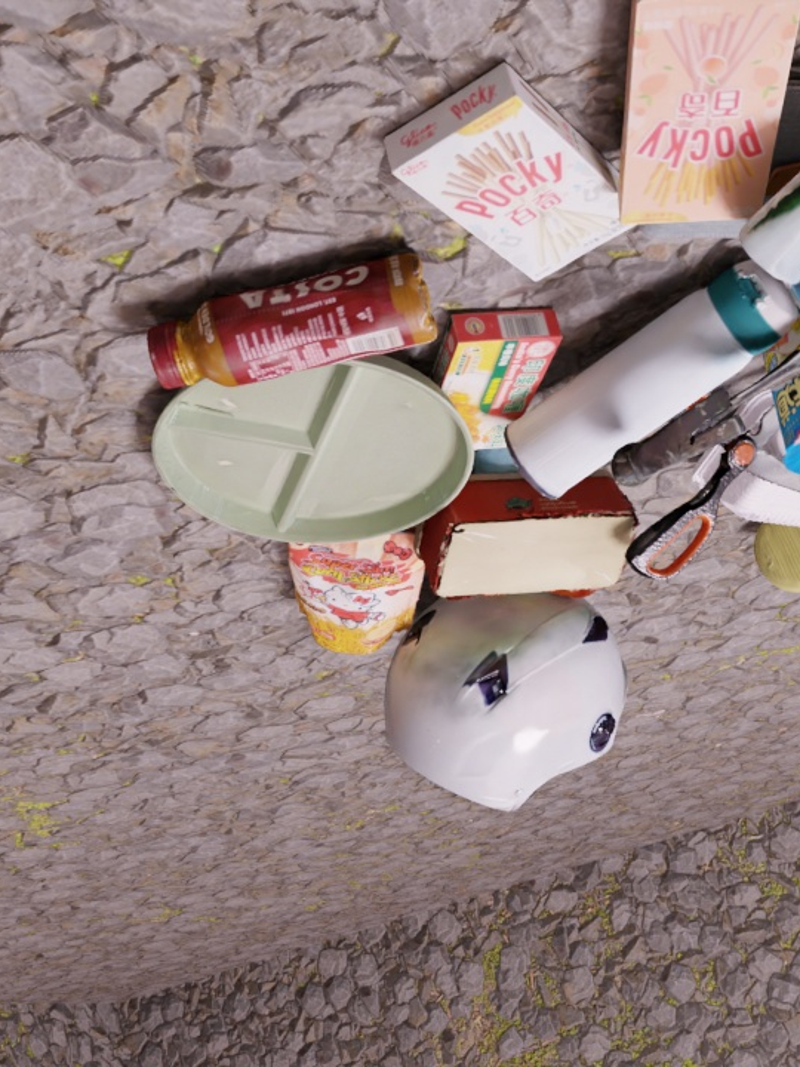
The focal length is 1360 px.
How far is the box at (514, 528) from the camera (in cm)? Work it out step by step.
Edge pixels: (421, 537), (634, 535)
True size: about 17.2 cm
Size in pixels = sqrt((634 - 421)^2 + (537 - 535)^2) = 213 px
Depth = focal length * true size / size in pixels = 1360 * 17.2 / 213 = 109.8 cm
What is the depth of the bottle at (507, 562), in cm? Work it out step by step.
Edge pixels: (432, 590), (595, 587)
True size: about 15.0 cm
Size in pixels = sqrt((595 - 432)^2 + (590 - 587)^2) = 163 px
Depth = focal length * true size / size in pixels = 1360 * 15.0 / 163 = 125.2 cm
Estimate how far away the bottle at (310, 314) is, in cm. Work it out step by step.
Edge pixels: (149, 363), (429, 295)
True size: about 18.0 cm
Size in pixels = sqrt((429 - 149)^2 + (363 - 295)^2) = 288 px
Depth = focal length * true size / size in pixels = 1360 * 18.0 / 288 = 85.0 cm
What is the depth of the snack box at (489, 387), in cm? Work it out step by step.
Edge pixels: (500, 308), (500, 449)
True size: about 10.4 cm
Size in pixels = 449 - 308 = 141 px
Depth = focal length * true size / size in pixels = 1360 * 10.4 / 141 = 100.3 cm
